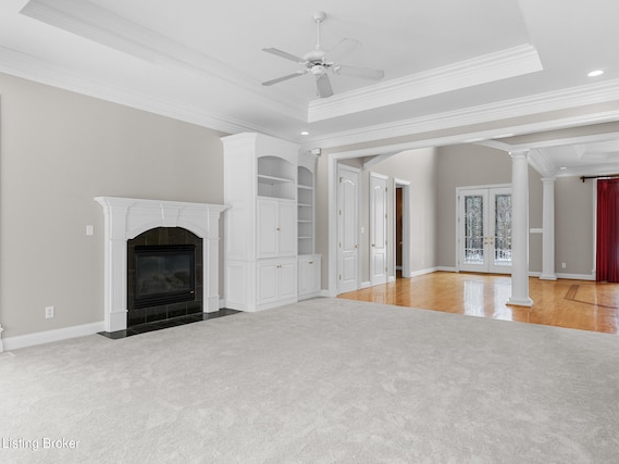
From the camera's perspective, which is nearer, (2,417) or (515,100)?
(2,417)

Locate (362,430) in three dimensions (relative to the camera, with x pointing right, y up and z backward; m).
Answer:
(0.29, -1.08, -2.20)

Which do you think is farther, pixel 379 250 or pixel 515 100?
pixel 379 250

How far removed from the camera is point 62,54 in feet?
12.2

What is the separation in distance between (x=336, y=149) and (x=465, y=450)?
17.6 ft

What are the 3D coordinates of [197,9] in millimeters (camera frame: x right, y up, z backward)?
(-941, 1874, -3402)

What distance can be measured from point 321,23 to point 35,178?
306 cm

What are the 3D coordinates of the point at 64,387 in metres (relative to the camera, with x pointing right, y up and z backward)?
(-1.68, -1.07, -2.78)

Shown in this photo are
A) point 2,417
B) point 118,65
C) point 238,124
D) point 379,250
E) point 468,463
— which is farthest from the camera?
point 379,250

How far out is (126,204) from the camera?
4.43 metres

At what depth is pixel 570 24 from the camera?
126 inches

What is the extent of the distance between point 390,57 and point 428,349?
3018mm

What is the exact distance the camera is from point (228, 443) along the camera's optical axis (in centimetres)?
206

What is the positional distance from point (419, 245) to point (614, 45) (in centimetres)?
708

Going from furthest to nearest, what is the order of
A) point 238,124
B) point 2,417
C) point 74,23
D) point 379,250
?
point 379,250 → point 238,124 → point 74,23 → point 2,417

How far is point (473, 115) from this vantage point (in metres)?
5.35

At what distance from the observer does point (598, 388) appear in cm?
282

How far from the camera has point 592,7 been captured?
295 cm

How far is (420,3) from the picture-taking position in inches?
131

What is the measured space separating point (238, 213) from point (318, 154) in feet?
6.47

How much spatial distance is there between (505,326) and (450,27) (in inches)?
128

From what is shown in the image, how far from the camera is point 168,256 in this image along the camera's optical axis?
5.02m

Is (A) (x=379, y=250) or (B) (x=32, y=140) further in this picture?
(A) (x=379, y=250)
